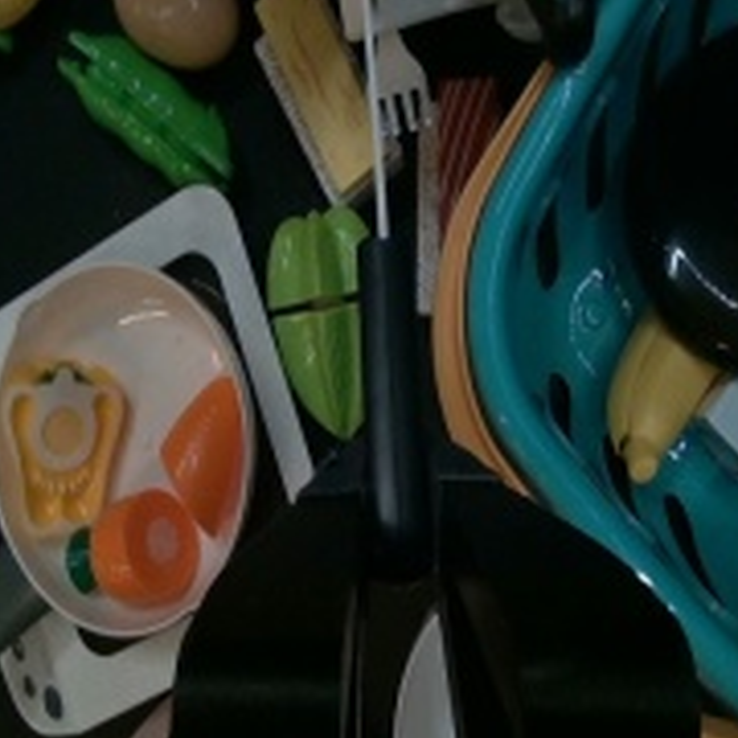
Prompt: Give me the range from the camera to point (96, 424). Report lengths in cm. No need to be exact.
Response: Approx. 26 cm

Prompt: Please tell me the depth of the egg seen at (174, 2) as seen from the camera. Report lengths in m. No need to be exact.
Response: Approx. 0.27 m

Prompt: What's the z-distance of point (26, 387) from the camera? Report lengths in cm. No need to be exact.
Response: Approx. 25 cm

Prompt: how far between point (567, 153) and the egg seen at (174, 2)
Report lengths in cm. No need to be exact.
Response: Approx. 18 cm

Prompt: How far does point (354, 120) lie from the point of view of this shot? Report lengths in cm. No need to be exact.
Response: Approx. 27 cm

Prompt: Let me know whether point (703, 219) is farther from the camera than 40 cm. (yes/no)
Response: No

